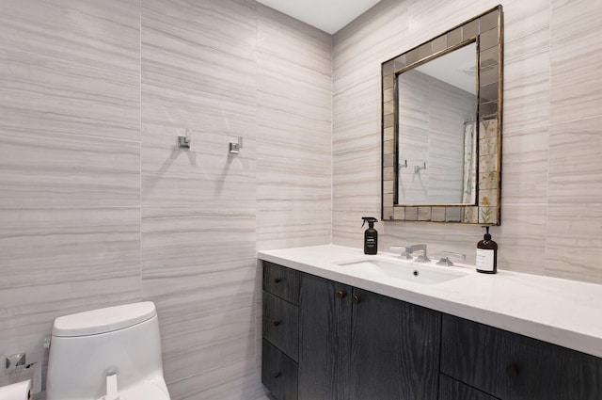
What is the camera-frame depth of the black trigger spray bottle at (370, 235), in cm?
171.0
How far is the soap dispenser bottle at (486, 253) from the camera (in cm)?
120.8
